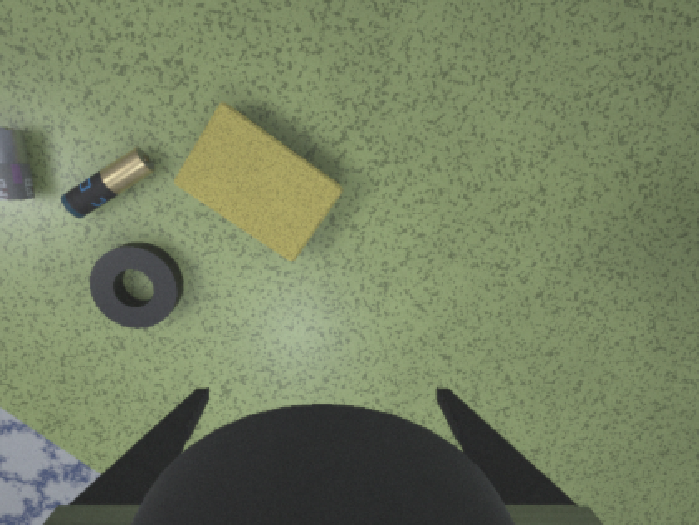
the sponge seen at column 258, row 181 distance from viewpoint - 0.30 m
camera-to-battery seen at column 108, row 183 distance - 0.30 m
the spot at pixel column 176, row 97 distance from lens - 0.31 m
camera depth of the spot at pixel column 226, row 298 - 0.35 m
